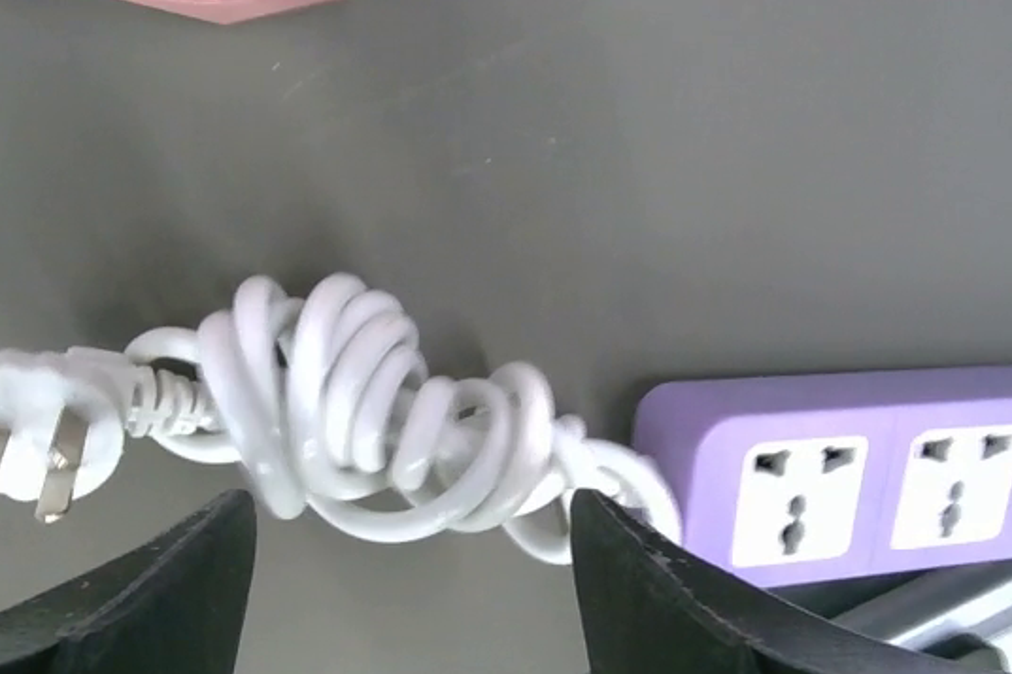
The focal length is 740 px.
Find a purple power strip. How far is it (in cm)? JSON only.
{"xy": [827, 474], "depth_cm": 19.1}
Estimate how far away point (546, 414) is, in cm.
17.1
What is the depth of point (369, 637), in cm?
22.3
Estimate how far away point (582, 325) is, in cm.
21.0
